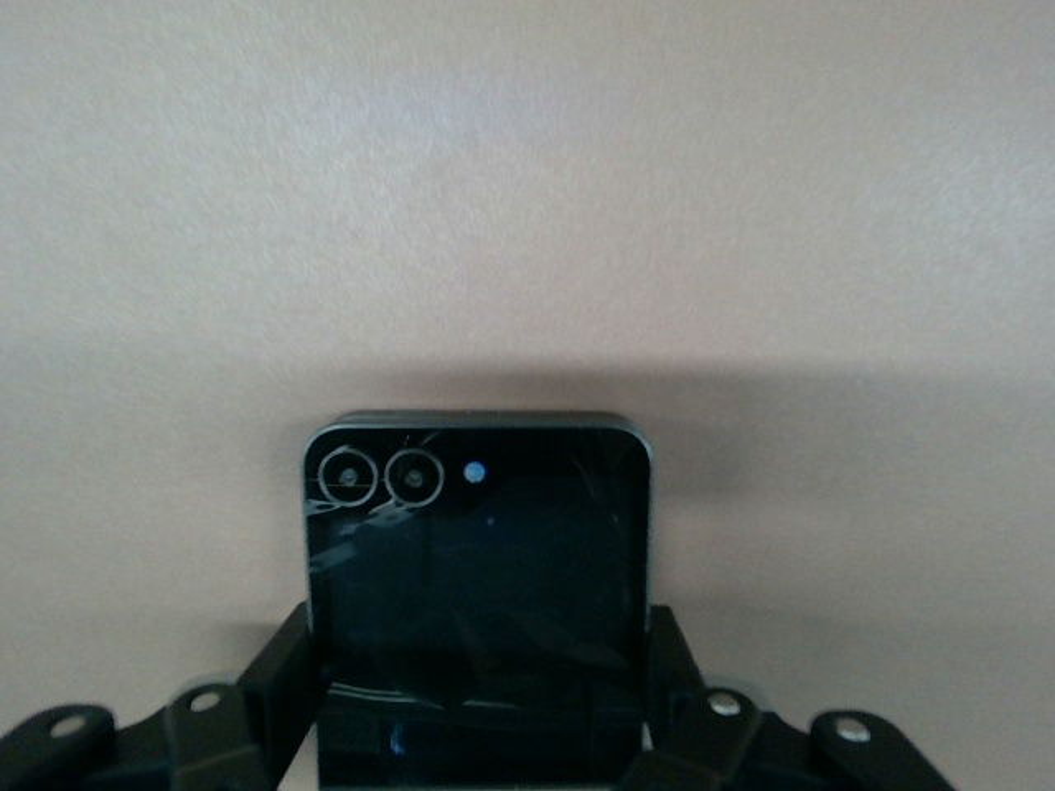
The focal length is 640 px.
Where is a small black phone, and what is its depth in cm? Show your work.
Location: (478, 539)
Edge pixels: (311, 601), (647, 595)
Apparent size = sqrt((647 - 311)^2 + (601 - 595)^2) = 336 px
Actual size: about 7.1 cm
Distance from the camera = focal length * actual size / apparent size = 640 * 7.1 / 336 = 13.5 cm
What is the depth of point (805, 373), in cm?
14.8
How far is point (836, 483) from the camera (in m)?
0.15
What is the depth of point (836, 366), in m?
0.15
